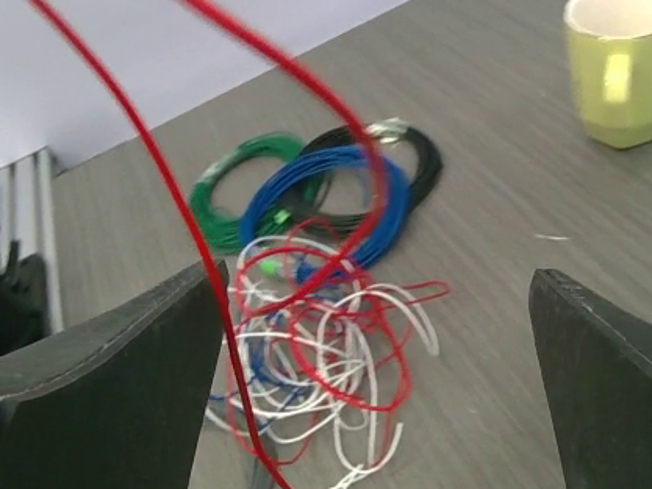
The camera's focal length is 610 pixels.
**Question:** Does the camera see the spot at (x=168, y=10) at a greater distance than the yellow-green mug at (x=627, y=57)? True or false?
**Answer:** true

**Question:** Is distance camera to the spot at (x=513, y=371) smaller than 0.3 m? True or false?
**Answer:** false

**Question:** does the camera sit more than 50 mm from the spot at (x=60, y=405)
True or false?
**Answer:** true

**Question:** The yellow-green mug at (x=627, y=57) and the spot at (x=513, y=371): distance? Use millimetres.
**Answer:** Roughly 224 mm.

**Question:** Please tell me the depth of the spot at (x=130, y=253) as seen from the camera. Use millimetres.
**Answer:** I'd say 587 mm.

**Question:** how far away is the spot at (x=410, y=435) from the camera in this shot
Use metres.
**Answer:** It's about 0.378 m away.

